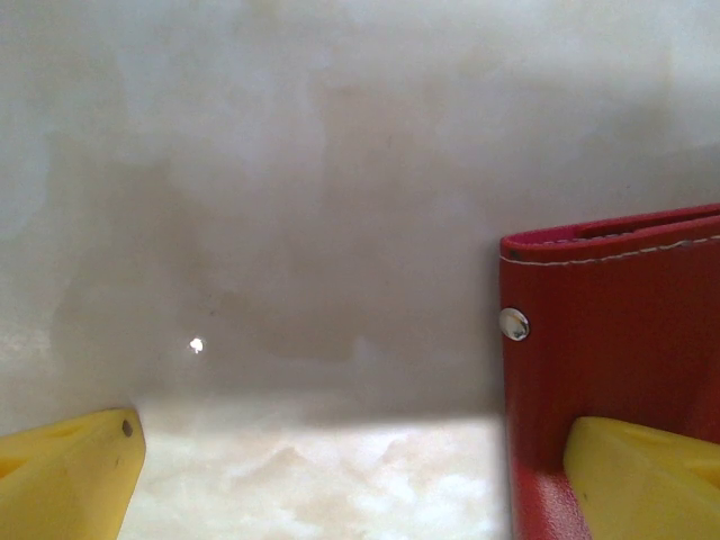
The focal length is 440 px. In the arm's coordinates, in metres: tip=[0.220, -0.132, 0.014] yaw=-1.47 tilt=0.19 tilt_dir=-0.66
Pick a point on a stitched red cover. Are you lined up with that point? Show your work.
Stitched red cover: pixel (615, 295)
Going straight down, the gripper lands at: (353, 421)
Offset right in the picture ≈ 0.045 m
Offset up in the picture ≈ 0.034 m
Picture right, in the arm's axes = (cos(yaw), sin(yaw)) = (cos(-1.47), sin(-1.47)) = (0.101, -0.995)
Picture up, in the arm's axes = (-sin(yaw), cos(yaw)) = (0.995, 0.101)
Move = offset right × picture right + offset up × picture up = 0.045 × (0.101, -0.995) + 0.034 × (0.995, 0.101) = (0.038, -0.041) m
Target = tip + move = (0.220, -0.132) + (0.038, -0.041) = (0.258, -0.173) m
Distance to move = √(0.038² + (-0.041)²) = 0.056 m
Lined up (within 0.02 m)? 0.056 ≥ 0.02, so no
